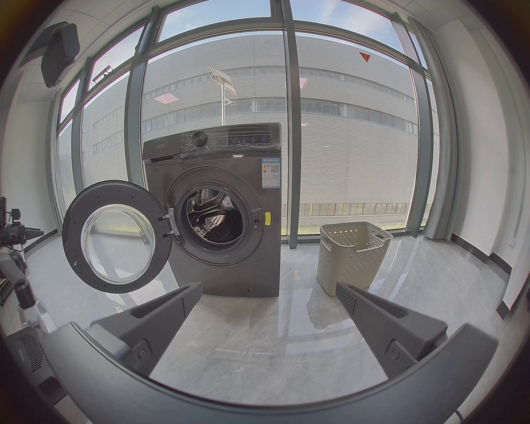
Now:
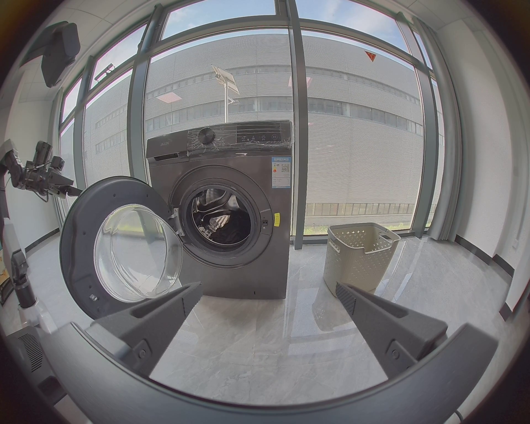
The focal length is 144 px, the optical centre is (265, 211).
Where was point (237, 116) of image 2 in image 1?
[234, 117]
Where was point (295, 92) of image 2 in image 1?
[289, 93]
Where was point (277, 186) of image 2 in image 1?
[267, 186]
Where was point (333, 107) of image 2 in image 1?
[330, 107]
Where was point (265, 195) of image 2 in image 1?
[256, 195]
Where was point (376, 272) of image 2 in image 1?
[369, 270]
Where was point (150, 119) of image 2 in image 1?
[147, 120]
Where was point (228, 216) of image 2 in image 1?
[223, 216]
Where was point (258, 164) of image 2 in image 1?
[248, 165]
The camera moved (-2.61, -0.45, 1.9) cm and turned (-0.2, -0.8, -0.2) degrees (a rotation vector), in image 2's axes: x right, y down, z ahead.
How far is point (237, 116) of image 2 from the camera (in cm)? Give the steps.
In image 1: (234, 117)
Lens distortion: too large to triangulate
Estimated depth ≈ 96.7 cm
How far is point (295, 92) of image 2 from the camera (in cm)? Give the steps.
In image 1: (289, 93)
Lens distortion: too large to triangulate
Estimated depth ≈ 82.8 cm
